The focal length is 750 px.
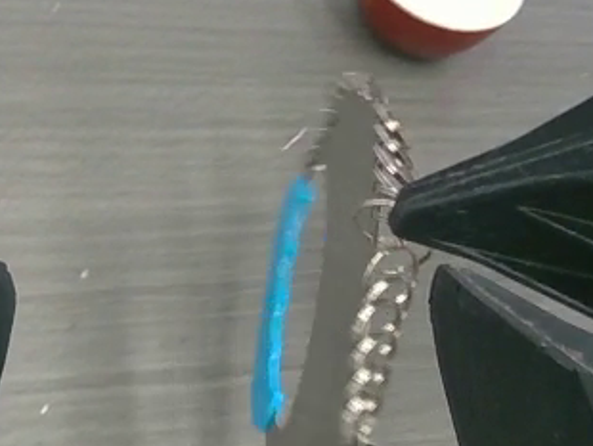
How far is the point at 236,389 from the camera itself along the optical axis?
0.388 m

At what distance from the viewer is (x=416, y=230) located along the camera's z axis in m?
0.232

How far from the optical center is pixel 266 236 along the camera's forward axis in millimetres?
435

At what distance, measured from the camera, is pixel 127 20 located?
1.569 ft

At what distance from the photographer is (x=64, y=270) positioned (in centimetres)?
38.8

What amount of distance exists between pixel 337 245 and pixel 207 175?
0.659 feet

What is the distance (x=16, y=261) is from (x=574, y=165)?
0.930 feet

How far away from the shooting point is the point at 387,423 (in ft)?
1.331

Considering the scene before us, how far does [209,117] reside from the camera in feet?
1.513

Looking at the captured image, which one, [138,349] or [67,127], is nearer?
[138,349]

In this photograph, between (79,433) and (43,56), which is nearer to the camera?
(79,433)

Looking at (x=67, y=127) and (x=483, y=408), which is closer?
(x=483, y=408)

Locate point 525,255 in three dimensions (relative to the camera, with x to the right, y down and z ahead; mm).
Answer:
(69, 10, 234)

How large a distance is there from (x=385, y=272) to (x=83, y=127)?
25.4 cm

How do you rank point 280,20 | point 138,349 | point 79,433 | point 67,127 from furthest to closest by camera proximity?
point 280,20, point 67,127, point 138,349, point 79,433

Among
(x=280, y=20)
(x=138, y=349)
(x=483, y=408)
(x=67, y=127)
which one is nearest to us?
(x=483, y=408)

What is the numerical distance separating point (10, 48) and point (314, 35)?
205mm

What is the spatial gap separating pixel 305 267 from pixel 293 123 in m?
0.100

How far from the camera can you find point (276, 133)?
1.548 ft

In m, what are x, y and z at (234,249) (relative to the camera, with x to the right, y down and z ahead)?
(-0.036, 0.015, 0.424)

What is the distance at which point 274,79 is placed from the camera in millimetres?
491

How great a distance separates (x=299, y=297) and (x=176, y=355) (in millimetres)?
77

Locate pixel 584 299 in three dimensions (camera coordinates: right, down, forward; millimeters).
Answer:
(86, 23, 233)
